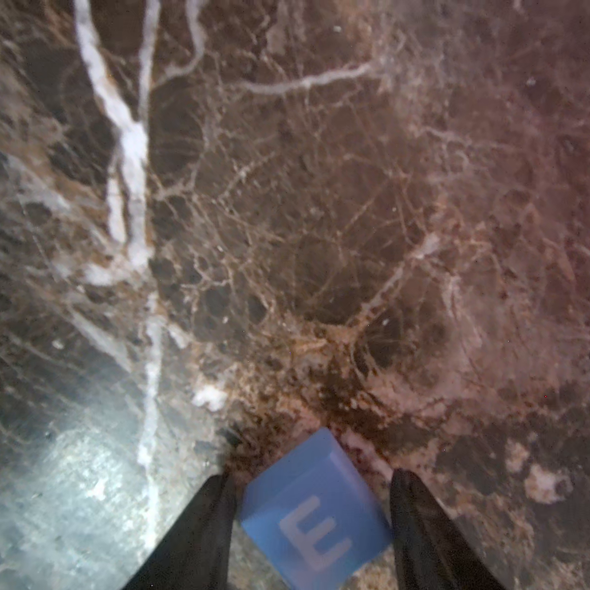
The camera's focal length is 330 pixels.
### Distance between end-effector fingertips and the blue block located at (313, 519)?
Estimated at 10 millimetres.

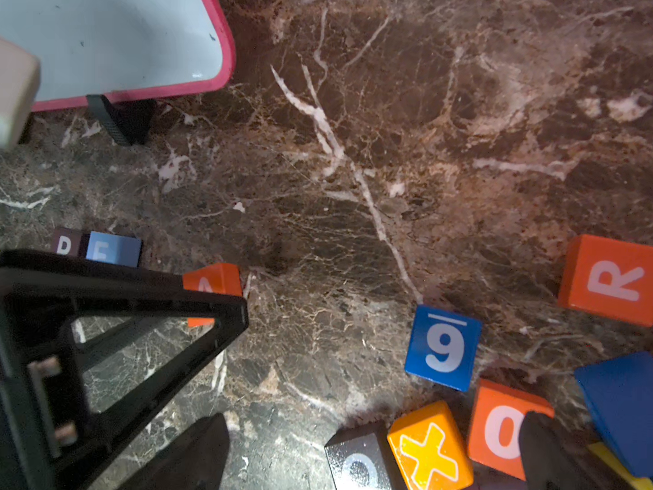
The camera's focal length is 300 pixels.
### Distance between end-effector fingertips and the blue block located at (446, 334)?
Estimated at 58 millimetres.

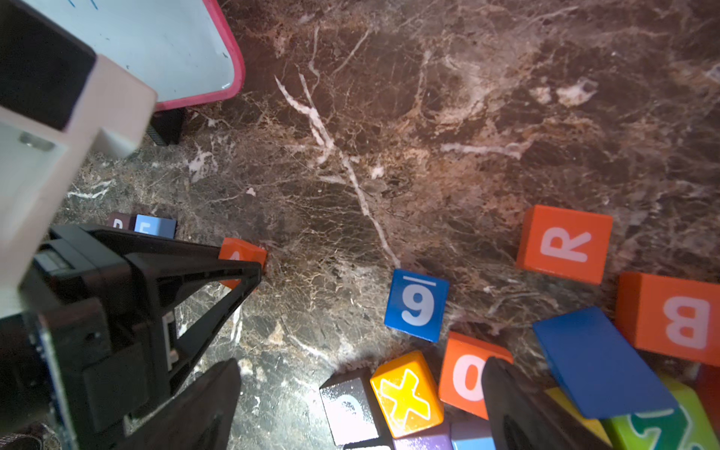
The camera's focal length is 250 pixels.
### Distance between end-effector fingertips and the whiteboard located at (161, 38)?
Estimated at 226 millimetres.

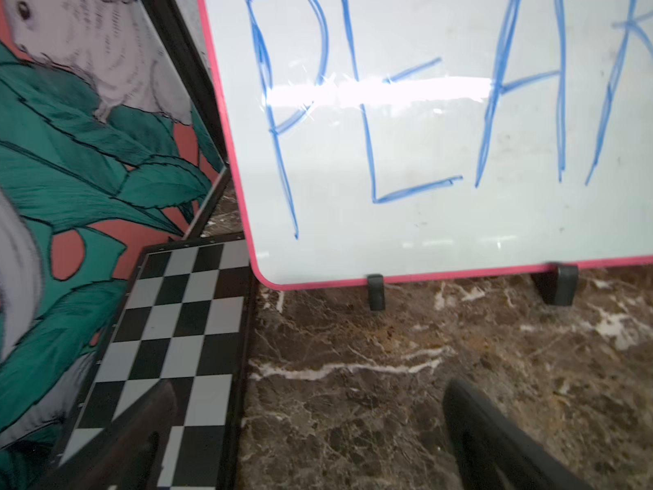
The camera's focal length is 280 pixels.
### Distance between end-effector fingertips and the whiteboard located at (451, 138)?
Estimated at 192 millimetres.

